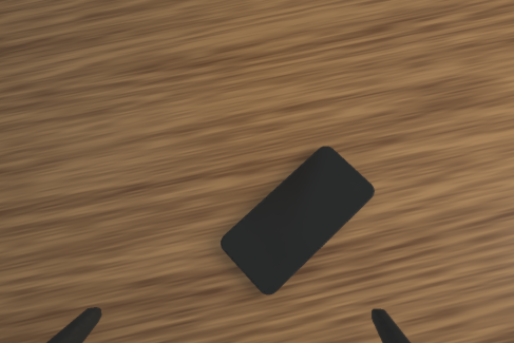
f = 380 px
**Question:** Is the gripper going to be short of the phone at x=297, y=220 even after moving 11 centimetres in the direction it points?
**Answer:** yes

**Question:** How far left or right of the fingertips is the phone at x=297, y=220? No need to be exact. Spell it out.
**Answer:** four centimetres to the right

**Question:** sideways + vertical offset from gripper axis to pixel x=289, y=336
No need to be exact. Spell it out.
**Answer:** three centimetres to the right and fifteen centimetres down

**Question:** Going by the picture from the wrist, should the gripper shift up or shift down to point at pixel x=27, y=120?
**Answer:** up

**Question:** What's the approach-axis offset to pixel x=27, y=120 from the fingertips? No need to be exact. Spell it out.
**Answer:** thirty-four centimetres

